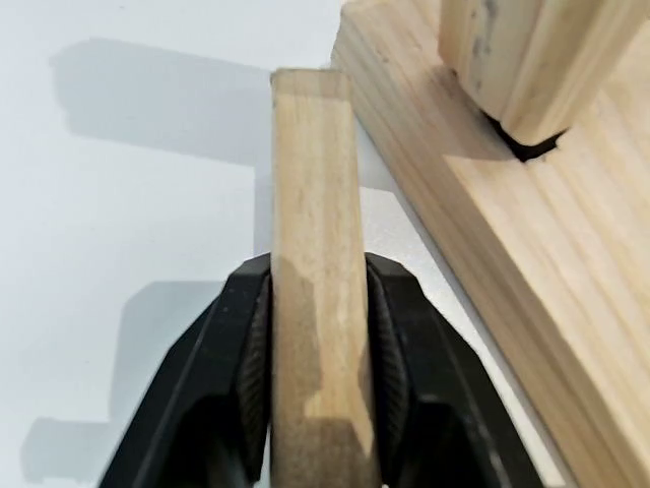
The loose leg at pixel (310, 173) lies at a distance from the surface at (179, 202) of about 2in.
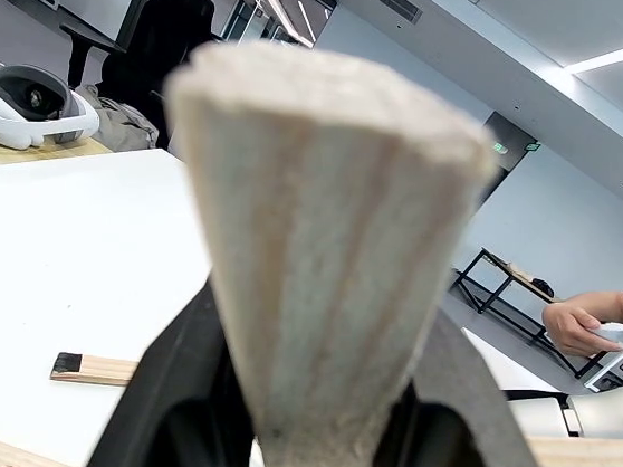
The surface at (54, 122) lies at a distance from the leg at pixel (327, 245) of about 29in.
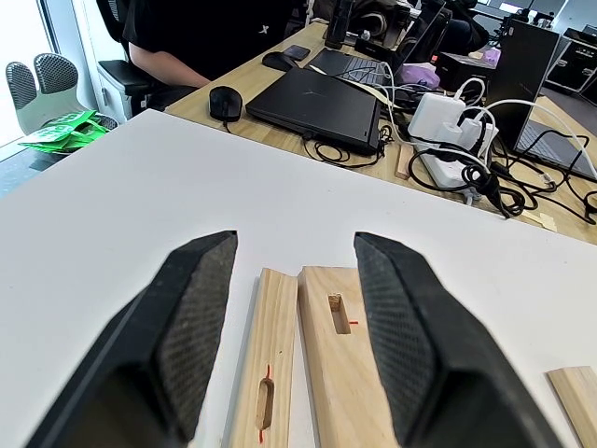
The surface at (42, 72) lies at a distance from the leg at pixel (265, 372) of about 64in.
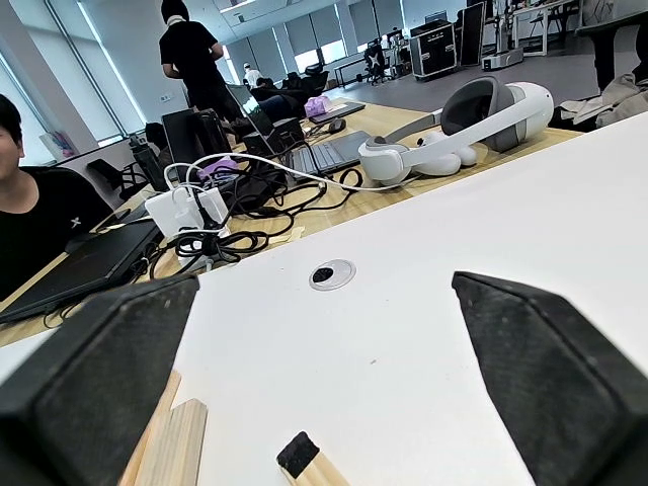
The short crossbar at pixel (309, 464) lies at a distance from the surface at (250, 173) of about 29in.
